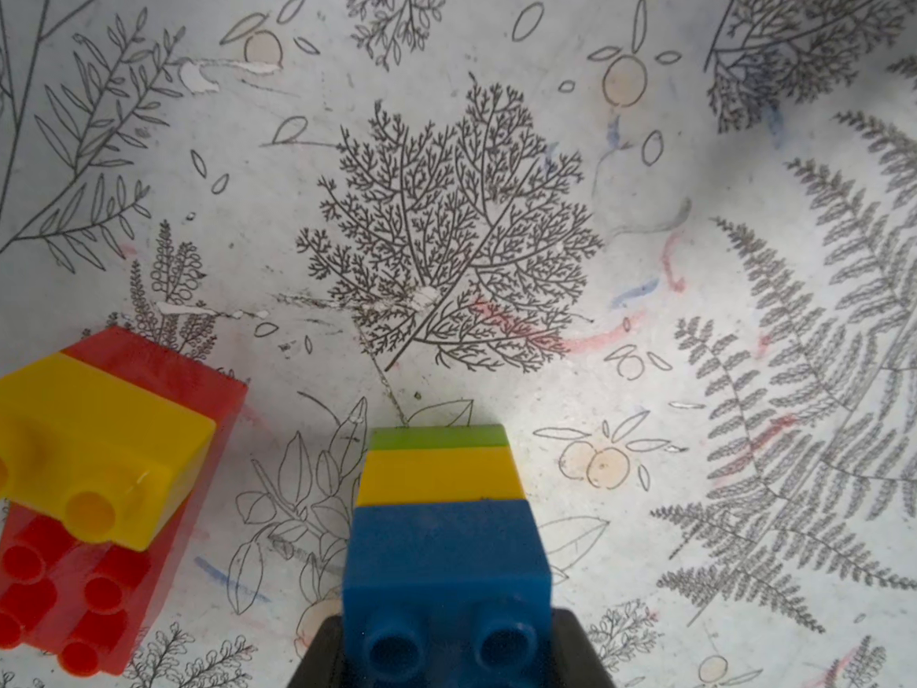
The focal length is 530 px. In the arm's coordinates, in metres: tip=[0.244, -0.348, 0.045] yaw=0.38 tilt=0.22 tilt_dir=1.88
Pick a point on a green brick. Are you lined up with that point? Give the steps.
Green brick: at (387, 438)
Where the gripper would land: (442, 635)
Gap right in the image ≈ -0.012 m
Gap up in the image ≈ 0.022 m
Image right, in the arm's axes = (cos(yaw), sin(yaw)) = (cos(0.38), sin(0.38)) = (0.929, 0.371)
Image up, in the arm's axes = (-sin(yaw), cos(yaw)) = (-0.371, 0.929)
Move = gap right · image right + gap up · image up = -0.012 · (0.929, 0.371) + 0.022 · (-0.371, 0.929) = (-0.019, 0.016) m
Goal = tip + move = (0.244, -0.348) + (-0.019, 0.016) = (0.225, -0.332) m
Length of the move = √((-0.019)² + 0.016²) = 0.025 m
Lined up (within 0.02 m)? 0.025 ≥ 0.02, so no
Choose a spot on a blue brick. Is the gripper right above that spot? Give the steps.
Blue brick: at (444, 575)
Where the gripper would land: (442, 635)
Gap right in the image ≈ 0.000 m
Gap up in the image ≈ 0.021 m
Image right, in the arm's axes = (cos(yaw), sin(yaw)) = (cos(0.38), sin(0.38)) = (0.929, 0.371)
Image up, in the arm's axes = (-sin(yaw), cos(yaw)) = (-0.371, 0.929)
Move = gap right · image right + gap up · image up = 0.000 · (0.929, 0.371) + 0.021 · (-0.371, 0.929) = (-0.008, 0.020) m
Goal = tip + move = (0.244, -0.348) + (-0.008, 0.020) = (0.236, -0.328) m
Length of the move = √((-0.008)² + 0.020²) = 0.022 m
Lined up (within 0.02 m)? 0.022 ≥ 0.02, so no
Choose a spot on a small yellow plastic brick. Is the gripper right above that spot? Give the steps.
Small yellow plastic brick: at (78, 444)
Where the gripper would land: (442, 635)
Gap right in the image ≈ -0.056 m
Gap up in the image ≈ 0.037 m
Image right, in the arm's axes = (cos(yaw), sin(yaw)) = (cos(0.38), sin(0.38)) = (0.929, 0.371)
Image up, in the arm's axes = (-sin(yaw), cos(yaw)) = (-0.371, 0.929)
Move = gap right · image right + gap up · image up = -0.056 · (0.929, 0.371) + 0.037 · (-0.371, 0.929) = (-0.066, 0.014) m
Goal = tip + move = (0.244, -0.348) + (-0.066, 0.014) = (0.178, -0.334) m
Length of the move = √((-0.066)² + 0.014²) = 0.067 m
Lined up (within 0.02 m)? 0.067 ≥ 0.02, so no
